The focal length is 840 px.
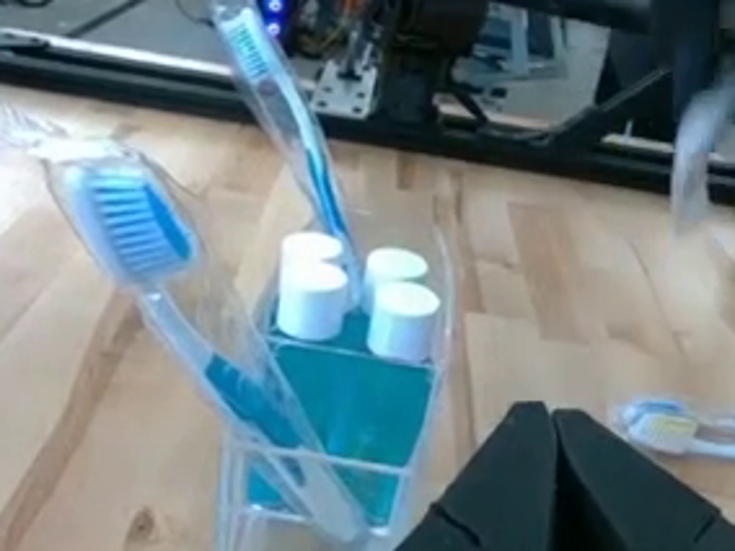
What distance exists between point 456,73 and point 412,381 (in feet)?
1.702

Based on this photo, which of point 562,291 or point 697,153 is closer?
point 697,153

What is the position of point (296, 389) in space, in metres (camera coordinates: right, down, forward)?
(-0.023, 0.039, 0.294)

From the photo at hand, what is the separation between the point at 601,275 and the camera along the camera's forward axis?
0.564 meters

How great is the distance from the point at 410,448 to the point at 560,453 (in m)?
0.204

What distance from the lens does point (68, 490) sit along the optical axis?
328 millimetres

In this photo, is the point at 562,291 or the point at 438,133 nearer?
the point at 562,291

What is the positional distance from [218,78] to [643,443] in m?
0.530

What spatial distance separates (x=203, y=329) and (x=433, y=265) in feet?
1.115

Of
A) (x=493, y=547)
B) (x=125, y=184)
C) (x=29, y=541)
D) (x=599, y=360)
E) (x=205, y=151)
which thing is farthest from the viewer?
(x=205, y=151)

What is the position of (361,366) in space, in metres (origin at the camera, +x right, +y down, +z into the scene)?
(-0.001, 0.031, 0.290)

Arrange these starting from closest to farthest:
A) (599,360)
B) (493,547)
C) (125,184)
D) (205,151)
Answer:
1. (493,547)
2. (125,184)
3. (599,360)
4. (205,151)

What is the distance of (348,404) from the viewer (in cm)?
29.2

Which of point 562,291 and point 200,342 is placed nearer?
point 200,342

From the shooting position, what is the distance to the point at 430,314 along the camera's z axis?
11.38 inches

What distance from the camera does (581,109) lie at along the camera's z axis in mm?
734

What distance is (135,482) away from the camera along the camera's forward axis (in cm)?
33.6

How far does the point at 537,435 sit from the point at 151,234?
0.357 feet

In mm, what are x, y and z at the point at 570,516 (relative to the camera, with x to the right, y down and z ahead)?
(21, 25, 85)

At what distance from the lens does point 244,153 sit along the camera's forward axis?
2.229 feet

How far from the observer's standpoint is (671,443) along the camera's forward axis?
1.284 feet

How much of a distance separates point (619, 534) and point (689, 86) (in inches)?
13.66

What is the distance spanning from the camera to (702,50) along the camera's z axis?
0.366 meters
